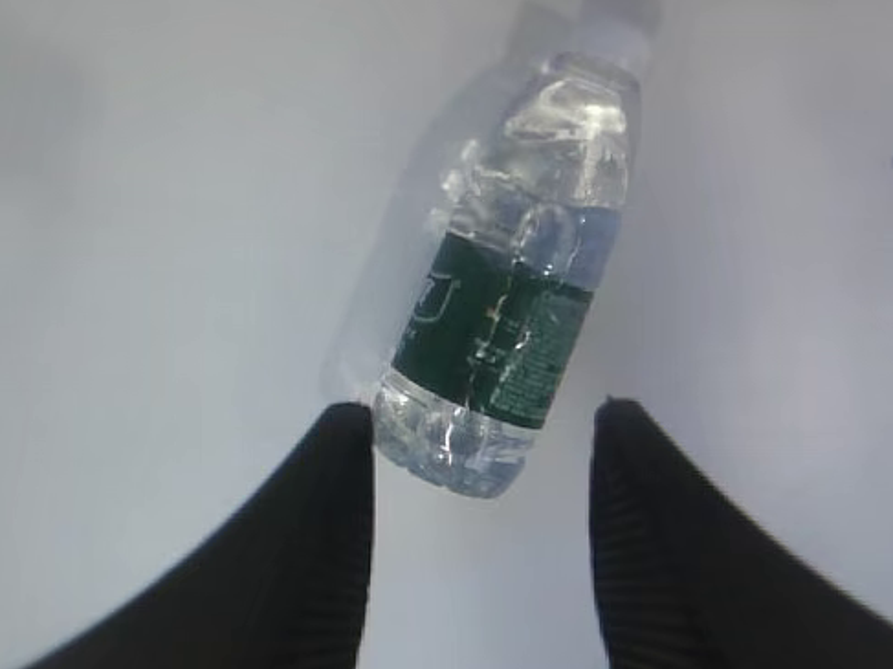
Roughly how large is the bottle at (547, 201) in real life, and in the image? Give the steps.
Physical size ≈ 19.4 cm
Opposite edges: (428, 479), (625, 22)
Size in the image = √((625 - 428)² + (479 - 22)²) = 498 px
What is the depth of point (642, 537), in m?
0.094
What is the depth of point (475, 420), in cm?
30.5
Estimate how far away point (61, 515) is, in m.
0.353
